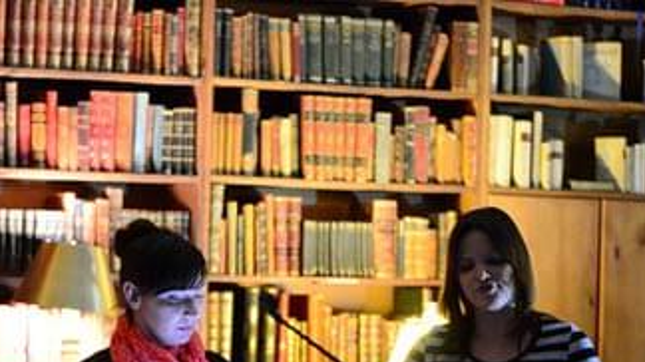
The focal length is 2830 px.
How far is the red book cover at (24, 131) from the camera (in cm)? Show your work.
Endpoints: (24, 103), (24, 167)
True span ≈ 19.1 cm
Span in pixels = 167 − 103 = 64 px
Distance from the camera = focal length × true span / span in pixels = 2830 × 19.1 / 64 = 844.6 cm
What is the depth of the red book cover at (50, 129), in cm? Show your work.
Endpoints: (51, 90), (51, 168)
True span ≈ 23.5 cm
Span in pixels = 168 − 90 = 78 px
Distance from the camera = focal length × true span / span in pixels = 2830 × 23.5 / 78 = 852.6 cm
